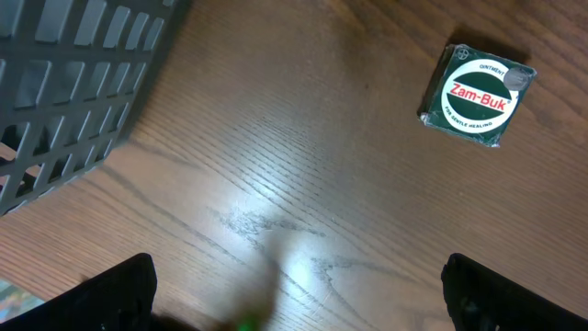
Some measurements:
The gripper's remaining advance to be level with the Zam-Buk box seen at (478, 95) is 16 cm.
With respect to the gripper tips, the lateral displacement of the Zam-Buk box seen at (478, 95) is 14 cm right.
Seen from the wrist camera, the Zam-Buk box seen at (478, 95) sits off the gripper axis vertically, at 2 cm up.
